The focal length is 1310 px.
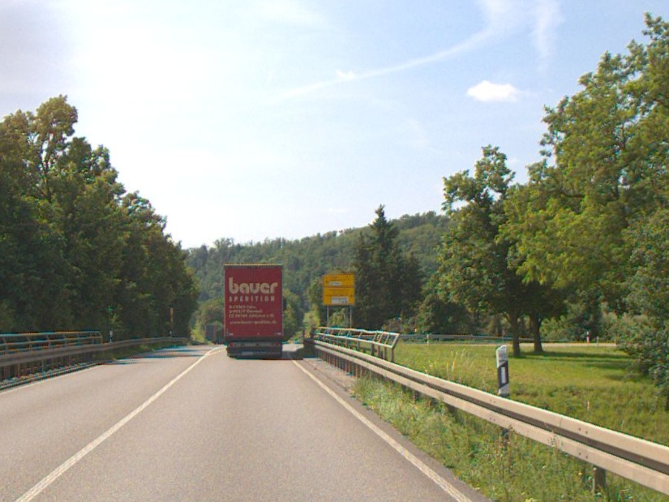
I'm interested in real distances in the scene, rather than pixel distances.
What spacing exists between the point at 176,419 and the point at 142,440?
12.9ft

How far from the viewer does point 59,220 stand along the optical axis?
61380 mm

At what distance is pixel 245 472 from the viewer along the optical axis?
534 inches

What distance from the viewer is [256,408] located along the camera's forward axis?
2441cm

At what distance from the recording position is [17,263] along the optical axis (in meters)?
56.6

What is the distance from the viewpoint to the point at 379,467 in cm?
1423

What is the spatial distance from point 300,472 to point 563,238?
48753mm

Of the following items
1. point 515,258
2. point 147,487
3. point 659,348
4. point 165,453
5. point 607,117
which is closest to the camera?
point 147,487

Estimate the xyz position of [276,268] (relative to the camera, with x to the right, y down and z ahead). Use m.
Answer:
(-2.46, 0.71, 56.10)

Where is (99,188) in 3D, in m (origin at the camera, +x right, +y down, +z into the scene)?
(-13.89, -3.54, 76.98)

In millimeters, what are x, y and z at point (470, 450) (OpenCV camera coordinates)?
(1576, 2204, 15226)

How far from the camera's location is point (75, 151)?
220 ft

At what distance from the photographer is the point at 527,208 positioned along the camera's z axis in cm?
6795

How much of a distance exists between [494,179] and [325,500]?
68192 mm

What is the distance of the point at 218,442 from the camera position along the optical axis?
56.2ft

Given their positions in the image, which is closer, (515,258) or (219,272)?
(219,272)

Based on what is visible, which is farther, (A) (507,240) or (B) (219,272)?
(A) (507,240)

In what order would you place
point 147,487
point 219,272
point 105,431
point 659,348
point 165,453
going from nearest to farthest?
point 147,487
point 165,453
point 105,431
point 659,348
point 219,272

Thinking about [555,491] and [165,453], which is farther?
[165,453]

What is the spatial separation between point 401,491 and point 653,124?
4858 centimetres

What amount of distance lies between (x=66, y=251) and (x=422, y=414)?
157 feet

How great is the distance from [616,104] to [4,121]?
31282 mm

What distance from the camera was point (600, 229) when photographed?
6148cm
